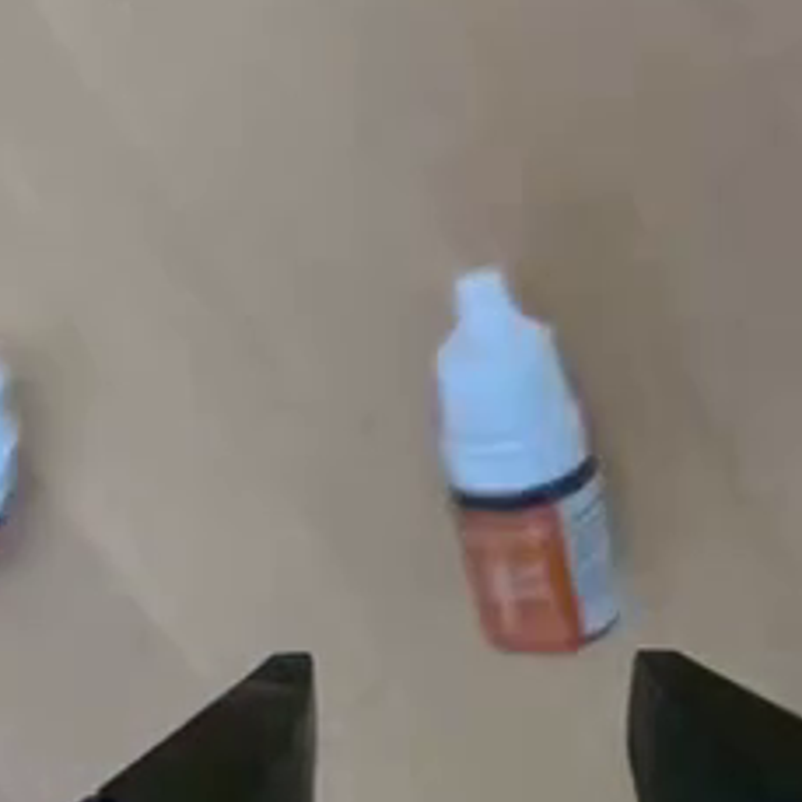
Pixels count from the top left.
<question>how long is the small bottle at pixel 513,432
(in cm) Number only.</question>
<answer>4.8</answer>
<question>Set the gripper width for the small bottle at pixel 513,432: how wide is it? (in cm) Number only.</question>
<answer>1.7</answer>
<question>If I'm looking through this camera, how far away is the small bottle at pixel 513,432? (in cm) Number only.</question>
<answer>13.2</answer>
